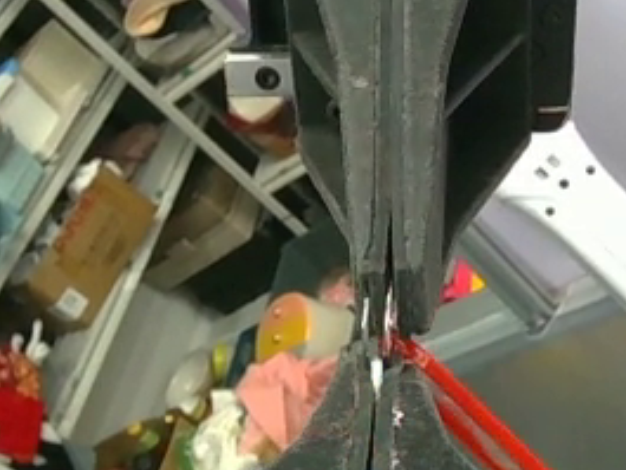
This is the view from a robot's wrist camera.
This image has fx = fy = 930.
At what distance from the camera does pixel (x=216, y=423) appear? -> roughly 2.155 metres
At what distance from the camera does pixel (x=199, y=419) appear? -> roughly 2.284 metres
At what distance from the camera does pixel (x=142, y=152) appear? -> roughly 2.914 metres
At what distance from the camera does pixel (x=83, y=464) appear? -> roughly 2.095 metres
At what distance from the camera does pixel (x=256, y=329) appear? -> roughly 2.675 metres
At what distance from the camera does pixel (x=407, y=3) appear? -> roughly 0.152 metres
